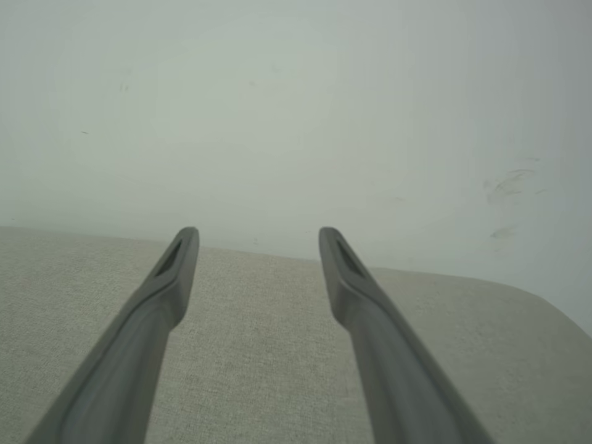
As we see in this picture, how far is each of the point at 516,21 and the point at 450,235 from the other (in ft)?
1.195

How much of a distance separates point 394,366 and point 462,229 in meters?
0.624

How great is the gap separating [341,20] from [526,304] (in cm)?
50.5

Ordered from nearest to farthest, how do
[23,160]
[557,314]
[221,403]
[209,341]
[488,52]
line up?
[221,403], [209,341], [557,314], [488,52], [23,160]

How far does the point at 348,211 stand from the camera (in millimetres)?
611

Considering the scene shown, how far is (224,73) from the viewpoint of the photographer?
20.75 inches

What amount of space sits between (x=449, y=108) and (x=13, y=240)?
77.1 centimetres

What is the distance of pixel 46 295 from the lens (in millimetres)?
317

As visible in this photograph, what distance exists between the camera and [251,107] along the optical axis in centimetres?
54.7

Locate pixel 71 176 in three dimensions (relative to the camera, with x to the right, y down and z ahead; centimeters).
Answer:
(-50.3, -10.4, 60.9)

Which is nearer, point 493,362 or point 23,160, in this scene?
point 493,362

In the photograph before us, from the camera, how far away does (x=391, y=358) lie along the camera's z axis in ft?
0.219

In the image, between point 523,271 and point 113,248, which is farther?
point 523,271

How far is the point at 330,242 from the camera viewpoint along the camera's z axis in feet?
0.320

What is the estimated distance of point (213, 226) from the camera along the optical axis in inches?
25.07

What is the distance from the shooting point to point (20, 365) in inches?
9.15

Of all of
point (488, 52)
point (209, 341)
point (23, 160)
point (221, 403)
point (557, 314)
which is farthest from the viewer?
point (23, 160)

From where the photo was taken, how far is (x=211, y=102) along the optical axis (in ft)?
1.788

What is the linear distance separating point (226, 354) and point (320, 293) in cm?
15.0

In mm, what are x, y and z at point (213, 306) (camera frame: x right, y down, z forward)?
(-95, 98, 337)

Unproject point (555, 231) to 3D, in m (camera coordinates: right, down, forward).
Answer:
(0.483, 0.018, 0.607)

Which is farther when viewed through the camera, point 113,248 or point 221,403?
point 113,248

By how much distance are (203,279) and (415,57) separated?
48.5 cm
